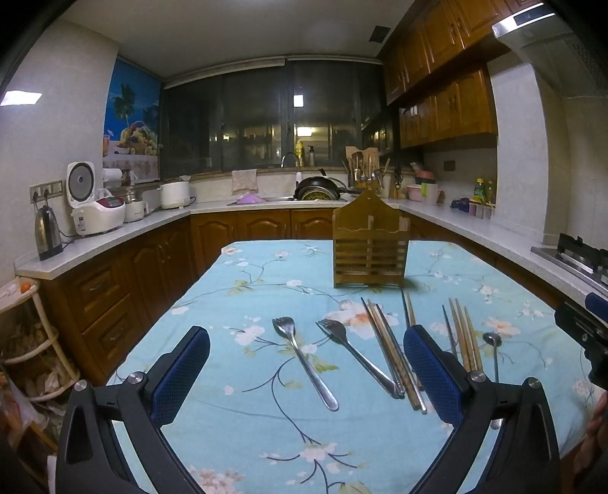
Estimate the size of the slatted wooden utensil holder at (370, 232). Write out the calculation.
Actual span ≈ 18.9 cm
Edge pixels: (370, 190), (372, 284)
Span in the image = √((372 − 370)² + (284 − 190)²) = 94 px
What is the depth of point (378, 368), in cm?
24.7
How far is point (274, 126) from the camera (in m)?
1.886
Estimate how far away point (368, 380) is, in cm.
23.1
